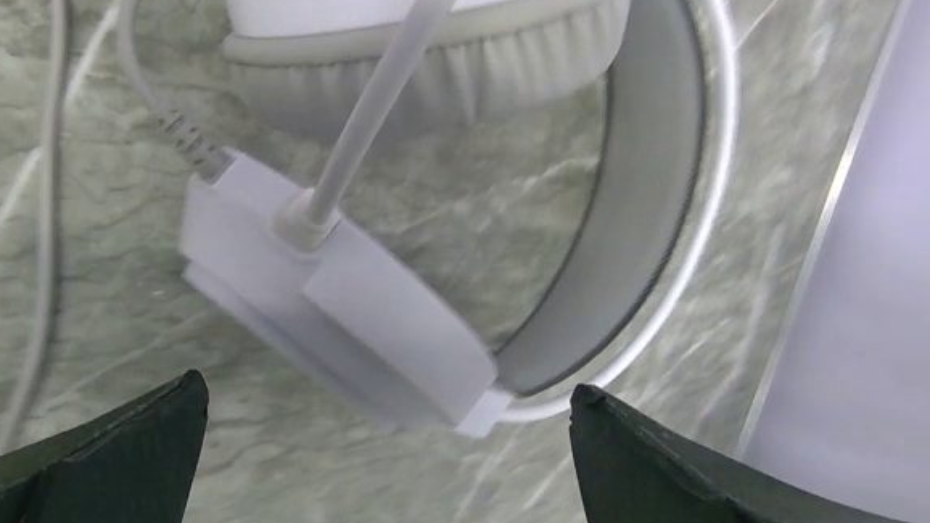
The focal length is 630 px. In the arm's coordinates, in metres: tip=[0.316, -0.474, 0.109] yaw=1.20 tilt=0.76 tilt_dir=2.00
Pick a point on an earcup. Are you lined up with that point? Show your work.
Earcup: pixel (502, 58)
Where the gripper would land if lowered straight down: (388, 394)
Gap right in the picture ≈ 0.018 m
Gap up in the picture ≈ 0.075 m
Picture right, in the arm's axes = (cos(yaw), sin(yaw)) = (cos(1.20), sin(1.20)) = (0.362, 0.932)
Picture up, in the arm's axes = (-sin(yaw), cos(yaw)) = (-0.932, 0.362)
Move = gap right * picture right + gap up * picture up = 0.018 * (0.362, 0.932) + 0.075 * (-0.932, 0.362) = (-0.063, 0.044) m
Goal = tip + move = (0.316, -0.474) + (-0.063, 0.044) = (0.253, -0.430) m
Length of the move = sqrt((-0.063)^2 + 0.044^2) = 0.077 m
Lined up (within 0.02 m)? 0.077 >= 0.02, so no
